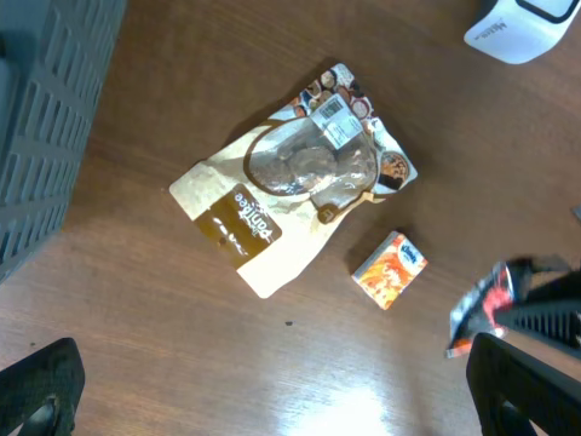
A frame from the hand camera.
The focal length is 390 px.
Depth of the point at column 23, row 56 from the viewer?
approximately 0.157 m
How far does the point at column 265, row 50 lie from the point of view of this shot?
approximately 0.421 m
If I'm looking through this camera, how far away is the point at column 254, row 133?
approximately 0.418 m
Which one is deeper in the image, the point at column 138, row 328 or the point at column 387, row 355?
the point at column 387, row 355
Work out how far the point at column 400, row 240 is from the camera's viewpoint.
approximately 0.448 m
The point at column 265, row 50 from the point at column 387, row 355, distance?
approximately 0.384 m
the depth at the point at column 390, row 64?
approximately 0.455 m
